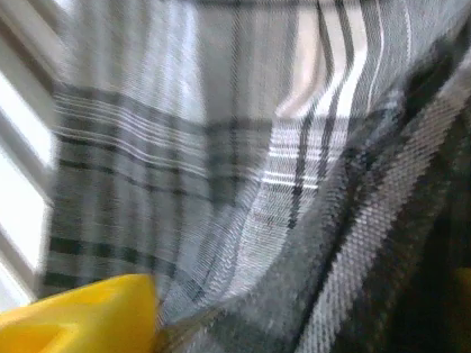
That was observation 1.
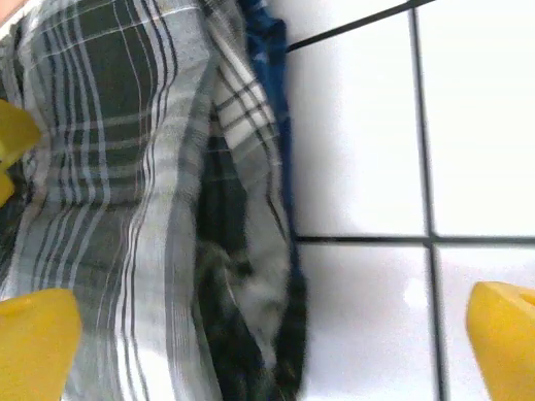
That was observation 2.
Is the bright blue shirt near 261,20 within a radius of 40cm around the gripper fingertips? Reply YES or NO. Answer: YES
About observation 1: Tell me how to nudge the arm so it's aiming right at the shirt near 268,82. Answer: Left: 1cm, up: 3cm
